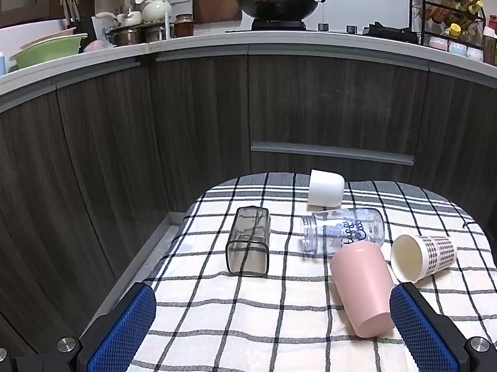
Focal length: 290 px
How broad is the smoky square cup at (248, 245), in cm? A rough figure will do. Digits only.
5
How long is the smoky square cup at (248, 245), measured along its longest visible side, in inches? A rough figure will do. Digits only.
4
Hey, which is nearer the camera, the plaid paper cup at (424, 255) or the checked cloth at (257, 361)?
checked cloth
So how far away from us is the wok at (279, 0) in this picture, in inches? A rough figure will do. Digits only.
34
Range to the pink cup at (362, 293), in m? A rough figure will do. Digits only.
0.30
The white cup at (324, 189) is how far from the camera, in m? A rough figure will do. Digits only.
0.52
